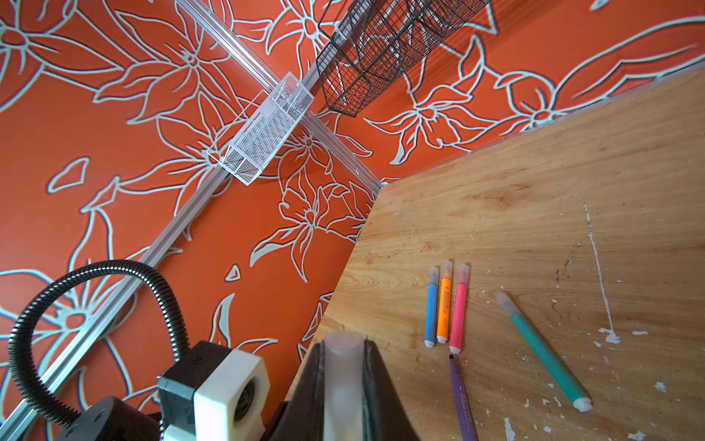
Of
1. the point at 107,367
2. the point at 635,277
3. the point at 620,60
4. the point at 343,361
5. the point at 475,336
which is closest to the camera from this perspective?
the point at 343,361

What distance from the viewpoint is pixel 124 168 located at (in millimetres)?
539

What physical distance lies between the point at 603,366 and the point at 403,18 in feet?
1.814

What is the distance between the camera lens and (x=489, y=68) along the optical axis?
18.76 inches

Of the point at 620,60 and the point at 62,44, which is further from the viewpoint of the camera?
the point at 62,44

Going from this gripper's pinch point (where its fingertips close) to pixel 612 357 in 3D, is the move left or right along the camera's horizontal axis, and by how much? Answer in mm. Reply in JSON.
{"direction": "right", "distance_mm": 266}

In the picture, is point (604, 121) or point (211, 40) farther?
point (211, 40)

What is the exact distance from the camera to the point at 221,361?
16.0 centimetres

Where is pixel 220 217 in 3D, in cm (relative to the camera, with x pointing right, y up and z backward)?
(-31.3, -1.0, -62.8)

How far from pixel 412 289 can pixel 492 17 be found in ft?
1.553

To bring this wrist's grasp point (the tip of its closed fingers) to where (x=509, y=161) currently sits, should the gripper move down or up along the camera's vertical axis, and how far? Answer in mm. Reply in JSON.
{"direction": "up", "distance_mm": 147}

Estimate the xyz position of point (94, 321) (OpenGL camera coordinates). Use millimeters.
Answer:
(-465, -189, -460)

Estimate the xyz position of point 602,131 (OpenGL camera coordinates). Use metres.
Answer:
(0.400, 0.119, -0.381)

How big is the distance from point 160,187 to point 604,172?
32.28 inches

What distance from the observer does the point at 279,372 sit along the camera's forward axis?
648 millimetres

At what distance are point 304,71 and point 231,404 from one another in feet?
2.308

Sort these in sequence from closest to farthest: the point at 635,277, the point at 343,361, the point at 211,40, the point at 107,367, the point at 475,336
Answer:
the point at 343,361 → the point at 635,277 → the point at 475,336 → the point at 107,367 → the point at 211,40

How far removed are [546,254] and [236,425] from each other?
1.318 ft

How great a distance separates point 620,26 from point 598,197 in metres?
0.246

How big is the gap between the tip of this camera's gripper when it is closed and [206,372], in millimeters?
110

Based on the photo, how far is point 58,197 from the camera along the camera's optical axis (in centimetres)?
47.8

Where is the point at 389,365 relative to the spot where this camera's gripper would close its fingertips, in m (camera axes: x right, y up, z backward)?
(0.080, -0.199, -0.337)

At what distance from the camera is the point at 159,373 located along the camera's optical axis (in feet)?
1.708

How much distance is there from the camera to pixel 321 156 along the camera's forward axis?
819mm

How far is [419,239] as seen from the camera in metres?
0.563

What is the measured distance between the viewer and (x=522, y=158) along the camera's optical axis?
469mm
